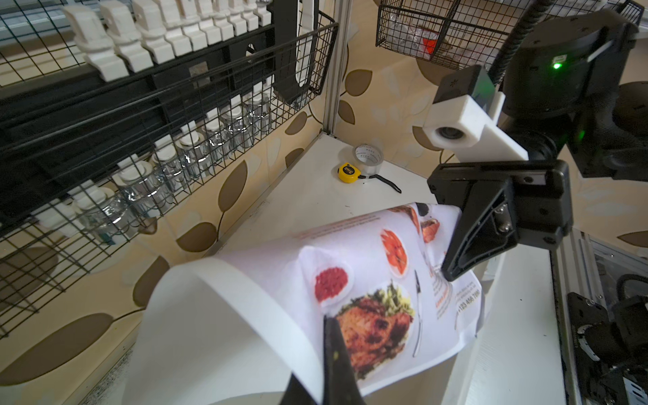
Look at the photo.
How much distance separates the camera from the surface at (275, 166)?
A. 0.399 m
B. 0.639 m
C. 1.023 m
B
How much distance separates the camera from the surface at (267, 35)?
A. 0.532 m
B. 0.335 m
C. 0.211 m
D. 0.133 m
C
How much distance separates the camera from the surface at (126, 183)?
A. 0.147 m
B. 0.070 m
A
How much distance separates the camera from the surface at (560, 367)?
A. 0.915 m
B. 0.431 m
B
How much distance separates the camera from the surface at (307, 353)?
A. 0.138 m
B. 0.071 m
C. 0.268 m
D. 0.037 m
B
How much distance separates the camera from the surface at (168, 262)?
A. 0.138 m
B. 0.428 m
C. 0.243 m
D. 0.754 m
B
